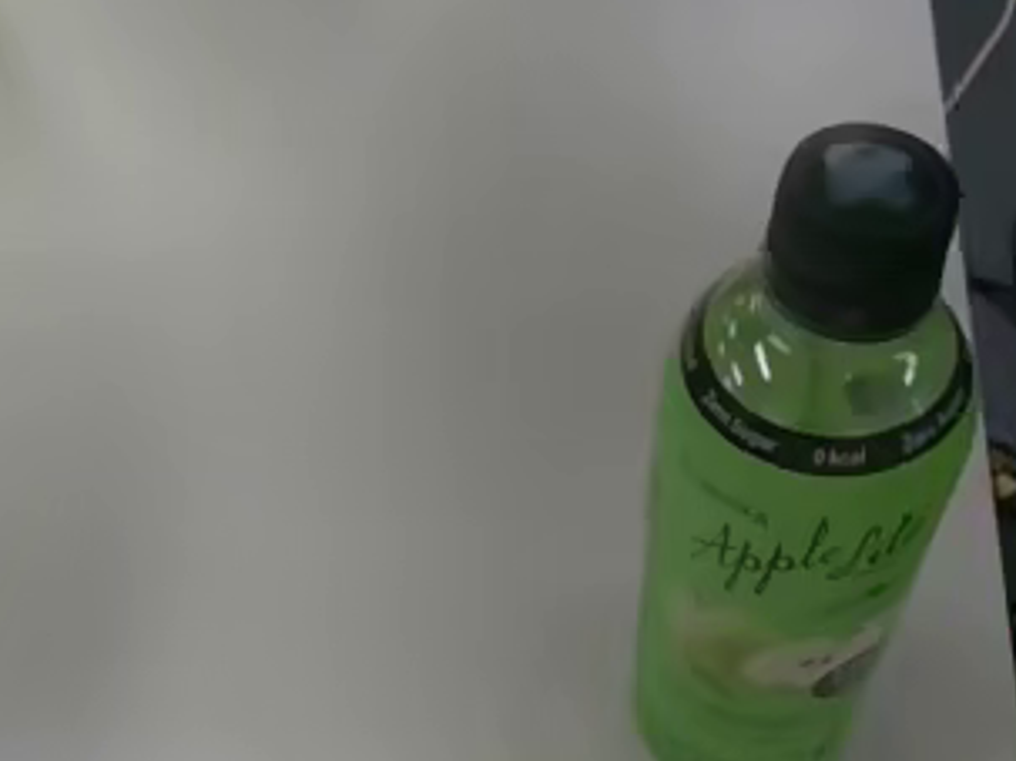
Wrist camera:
Would the small green plastic bottle near (x=806, y=440) slide through a gap that the cap near (x=853, y=232) only barely fits through?
=> No.
The cap near (x=853, y=232) lands on which side, right or left, if the image is flipped top-to-bottom?
=> Right.
Which image half, left or right, should the arm drop a lid in so it is on the other side from the small green plastic bottle near (x=806, y=440)?
=> Left.
